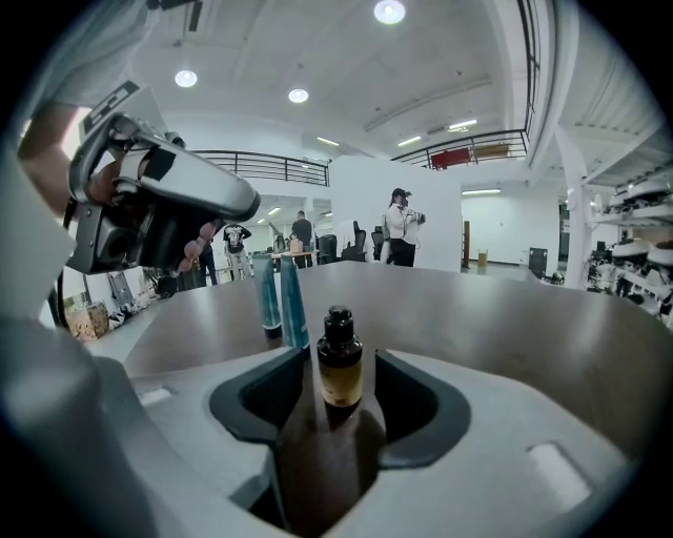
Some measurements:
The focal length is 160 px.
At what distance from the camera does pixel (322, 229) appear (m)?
7.14
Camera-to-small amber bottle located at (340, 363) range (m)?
0.08
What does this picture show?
A fisheye view from a gripper with dark-padded jaws around a small amber bottle on a dark table, with two teal tubes, another handheld device at the left, and people standing in a large white workspace behind.
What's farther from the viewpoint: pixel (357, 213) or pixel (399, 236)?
pixel (357, 213)
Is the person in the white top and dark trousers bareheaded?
No, they're wearing a cap
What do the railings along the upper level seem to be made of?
Dark metal
